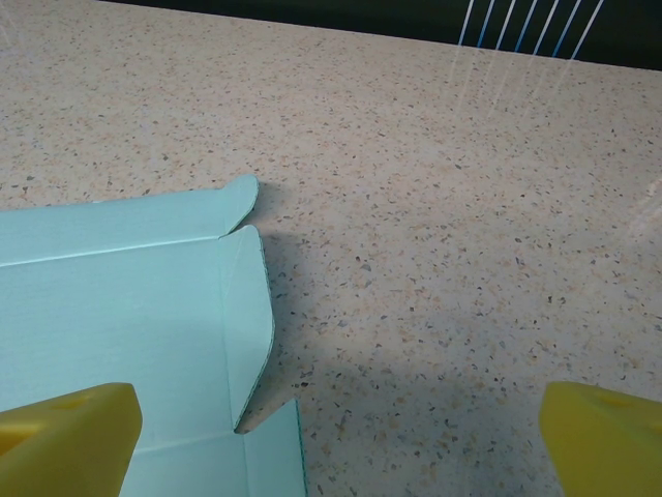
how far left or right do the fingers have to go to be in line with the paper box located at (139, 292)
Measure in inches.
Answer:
left: 3.8in
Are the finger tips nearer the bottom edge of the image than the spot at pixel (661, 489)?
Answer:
no
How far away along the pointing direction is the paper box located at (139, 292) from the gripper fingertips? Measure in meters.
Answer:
0.098m
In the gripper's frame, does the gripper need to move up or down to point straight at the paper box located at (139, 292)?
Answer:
down
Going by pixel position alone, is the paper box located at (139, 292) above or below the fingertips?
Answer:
above
